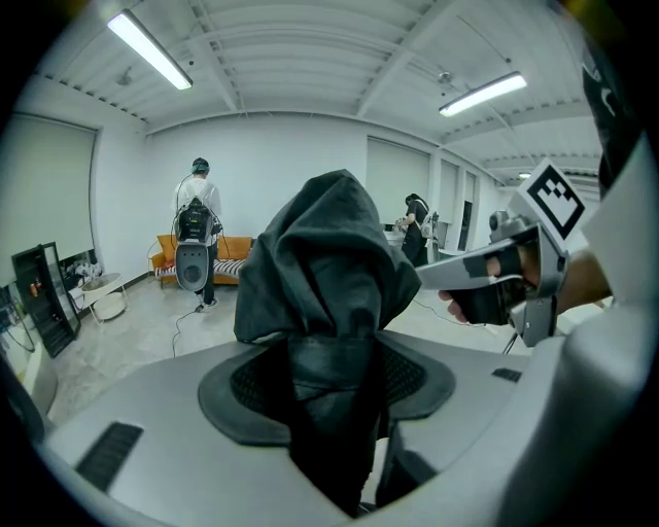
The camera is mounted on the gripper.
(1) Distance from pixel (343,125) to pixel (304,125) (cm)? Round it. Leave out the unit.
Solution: 62
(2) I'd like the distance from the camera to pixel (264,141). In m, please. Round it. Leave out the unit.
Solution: 1.84
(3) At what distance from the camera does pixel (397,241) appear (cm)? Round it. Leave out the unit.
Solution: 215
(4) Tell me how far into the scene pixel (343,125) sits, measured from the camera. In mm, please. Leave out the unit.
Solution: 1988
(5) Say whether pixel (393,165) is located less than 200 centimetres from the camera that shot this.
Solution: No
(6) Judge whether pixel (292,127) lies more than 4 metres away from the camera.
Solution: No
